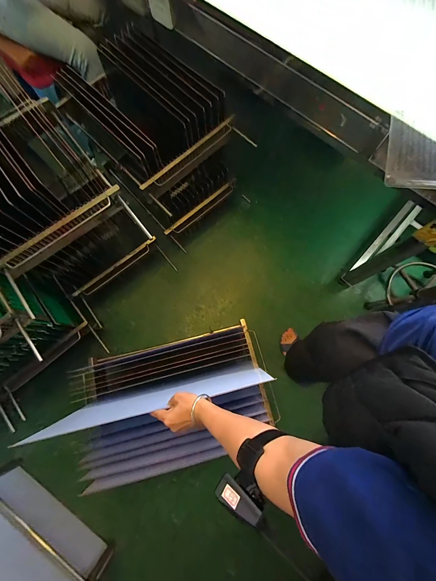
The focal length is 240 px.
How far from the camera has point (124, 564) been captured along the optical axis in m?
0.974

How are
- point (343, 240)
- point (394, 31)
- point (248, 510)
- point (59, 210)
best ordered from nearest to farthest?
point (248, 510) < point (59, 210) < point (394, 31) < point (343, 240)

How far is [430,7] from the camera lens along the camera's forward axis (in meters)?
0.660

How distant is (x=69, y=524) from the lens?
0.978 metres

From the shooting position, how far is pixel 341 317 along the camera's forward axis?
4.265 ft

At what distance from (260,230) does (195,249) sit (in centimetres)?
37.4

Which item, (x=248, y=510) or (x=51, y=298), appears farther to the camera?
(x=51, y=298)

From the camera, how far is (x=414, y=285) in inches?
47.84

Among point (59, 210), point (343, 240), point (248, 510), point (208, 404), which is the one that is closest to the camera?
point (248, 510)

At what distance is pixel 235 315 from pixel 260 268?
12.24 inches

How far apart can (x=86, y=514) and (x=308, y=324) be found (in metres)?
1.342

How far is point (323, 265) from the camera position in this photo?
1.354 metres

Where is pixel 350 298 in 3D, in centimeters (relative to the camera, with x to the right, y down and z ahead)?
(69.4, 4.0, 126.4)

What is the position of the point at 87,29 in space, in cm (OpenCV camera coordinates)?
(-61.7, -123.1, 113.7)

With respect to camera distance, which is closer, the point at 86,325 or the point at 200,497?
the point at 86,325

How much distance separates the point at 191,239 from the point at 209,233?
0.330ft

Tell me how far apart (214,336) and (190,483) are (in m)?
0.956

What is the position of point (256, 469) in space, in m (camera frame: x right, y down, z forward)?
(0.050, 0.229, 0.309)

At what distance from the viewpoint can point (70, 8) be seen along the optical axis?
3.650 feet

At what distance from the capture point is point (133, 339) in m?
1.330

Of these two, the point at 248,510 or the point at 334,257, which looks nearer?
the point at 248,510

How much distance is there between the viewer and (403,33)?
75.7cm

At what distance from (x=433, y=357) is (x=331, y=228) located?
1.172 metres
